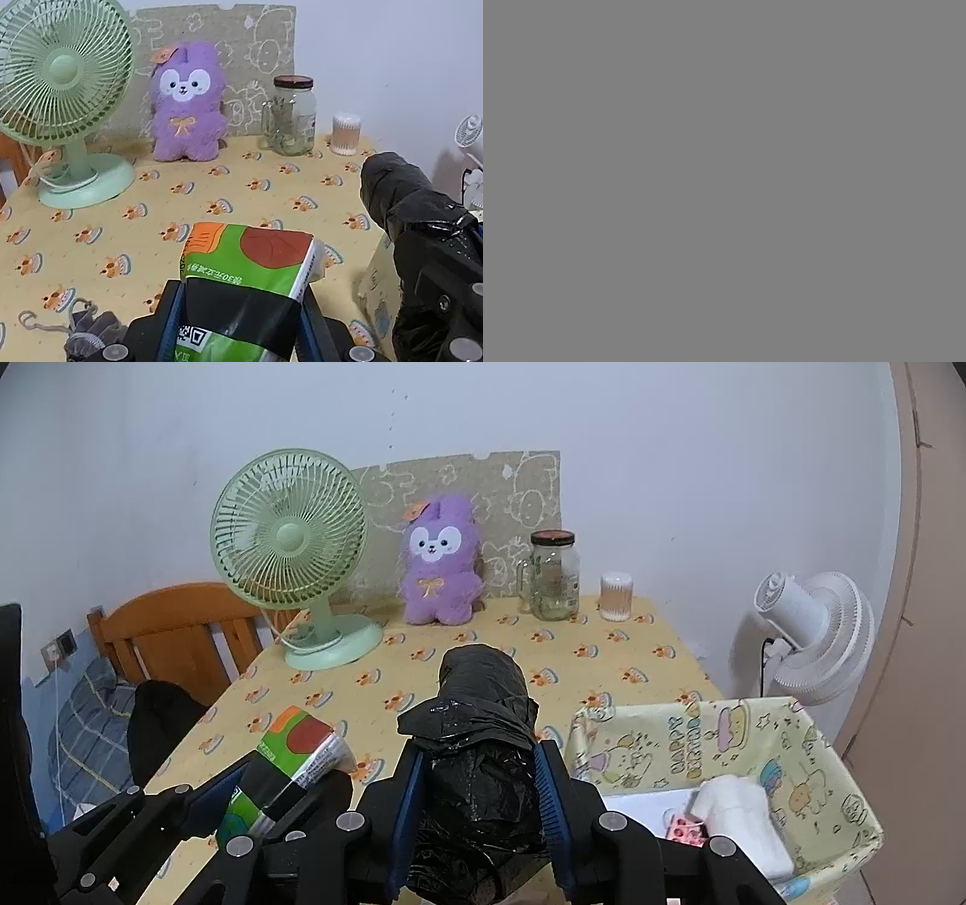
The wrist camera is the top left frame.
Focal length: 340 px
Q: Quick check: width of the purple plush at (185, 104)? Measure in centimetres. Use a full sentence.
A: From the image, the width of the purple plush at (185, 104) is estimated at 12.6 centimeters.
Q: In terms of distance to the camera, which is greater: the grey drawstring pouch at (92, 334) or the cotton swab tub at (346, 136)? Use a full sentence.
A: Of the grey drawstring pouch at (92, 334) and the cotton swab tub at (346, 136), the more remote from the camera is the cotton swab tub.
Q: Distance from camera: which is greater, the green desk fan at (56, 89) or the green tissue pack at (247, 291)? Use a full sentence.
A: Of the green desk fan at (56, 89) and the green tissue pack at (247, 291), the one with the larger depth is the green desk fan.
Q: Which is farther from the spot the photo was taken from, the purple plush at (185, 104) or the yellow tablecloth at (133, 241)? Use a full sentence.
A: When the purple plush at (185, 104) and the yellow tablecloth at (133, 241) are compared by camera distance, the farther is the purple plush.
